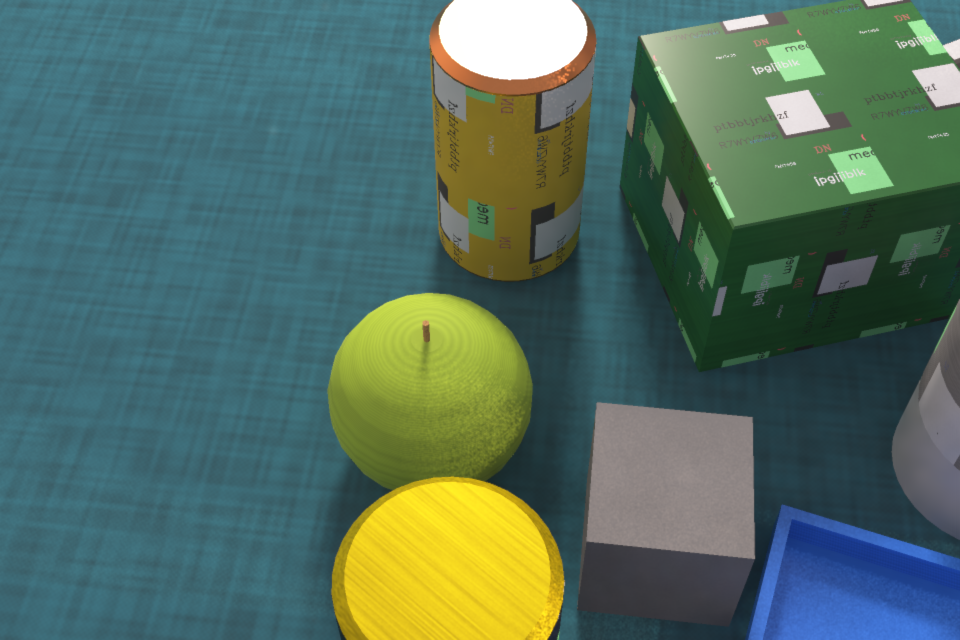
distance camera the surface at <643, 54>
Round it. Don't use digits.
fifty-two centimetres
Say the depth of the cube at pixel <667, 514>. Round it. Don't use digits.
forty-three centimetres
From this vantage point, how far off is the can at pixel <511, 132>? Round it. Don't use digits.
forty-nine centimetres
